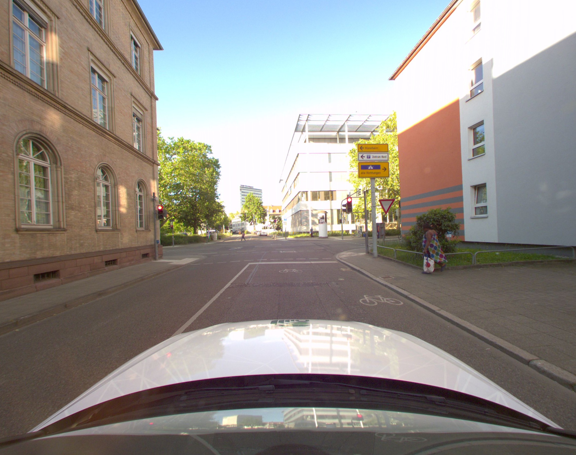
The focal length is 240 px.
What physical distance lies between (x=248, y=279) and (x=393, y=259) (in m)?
6.12

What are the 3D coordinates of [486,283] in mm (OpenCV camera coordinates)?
(4770, 1326, 5694)

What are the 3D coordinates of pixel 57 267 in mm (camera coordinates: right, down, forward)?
(-7260, 1257, 7434)

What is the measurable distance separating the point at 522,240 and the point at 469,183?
136 inches

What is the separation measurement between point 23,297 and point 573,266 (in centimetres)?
1516

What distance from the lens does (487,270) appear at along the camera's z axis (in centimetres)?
708

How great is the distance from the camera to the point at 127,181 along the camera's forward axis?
11.7 metres

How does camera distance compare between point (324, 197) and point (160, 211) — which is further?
point (324, 197)

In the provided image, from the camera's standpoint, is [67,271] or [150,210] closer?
[67,271]

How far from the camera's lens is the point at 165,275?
9.47 metres

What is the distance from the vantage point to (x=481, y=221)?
11.0 meters

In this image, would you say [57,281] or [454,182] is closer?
[57,281]

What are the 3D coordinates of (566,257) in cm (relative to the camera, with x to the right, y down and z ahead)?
(888, 94, 760)

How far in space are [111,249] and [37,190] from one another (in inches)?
145

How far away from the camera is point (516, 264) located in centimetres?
751

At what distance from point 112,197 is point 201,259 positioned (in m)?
5.82

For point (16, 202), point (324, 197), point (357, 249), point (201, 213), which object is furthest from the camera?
point (324, 197)

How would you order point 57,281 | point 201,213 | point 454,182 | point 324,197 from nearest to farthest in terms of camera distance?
1. point 57,281
2. point 454,182
3. point 201,213
4. point 324,197

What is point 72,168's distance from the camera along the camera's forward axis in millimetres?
8320

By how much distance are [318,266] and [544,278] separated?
6576 millimetres

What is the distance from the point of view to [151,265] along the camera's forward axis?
11658mm

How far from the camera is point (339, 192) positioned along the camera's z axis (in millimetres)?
48055

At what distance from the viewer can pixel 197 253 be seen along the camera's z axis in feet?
60.0
